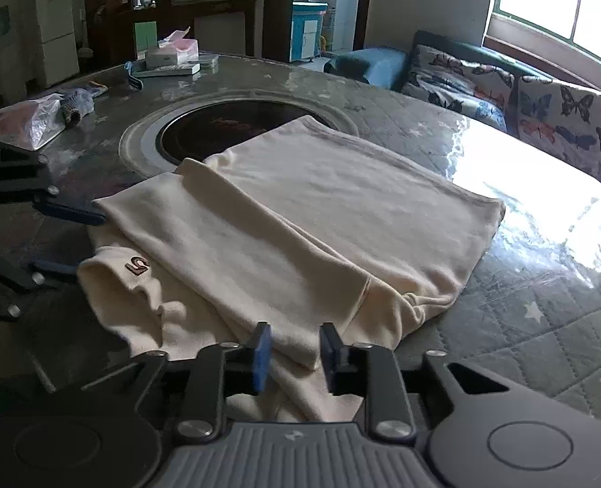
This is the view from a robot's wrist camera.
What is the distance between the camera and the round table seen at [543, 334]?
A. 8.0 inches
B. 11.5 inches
A. 8.0 inches
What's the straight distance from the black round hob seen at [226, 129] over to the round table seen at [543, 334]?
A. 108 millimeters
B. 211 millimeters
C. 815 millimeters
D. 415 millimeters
D. 415 millimeters
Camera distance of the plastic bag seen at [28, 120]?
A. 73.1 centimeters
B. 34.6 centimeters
B. 34.6 centimeters
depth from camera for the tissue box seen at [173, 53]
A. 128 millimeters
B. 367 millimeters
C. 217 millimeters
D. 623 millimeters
D. 623 millimeters
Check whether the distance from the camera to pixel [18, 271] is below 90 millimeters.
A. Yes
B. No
B. No
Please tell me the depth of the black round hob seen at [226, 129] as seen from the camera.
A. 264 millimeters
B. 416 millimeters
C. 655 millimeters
B. 416 millimeters
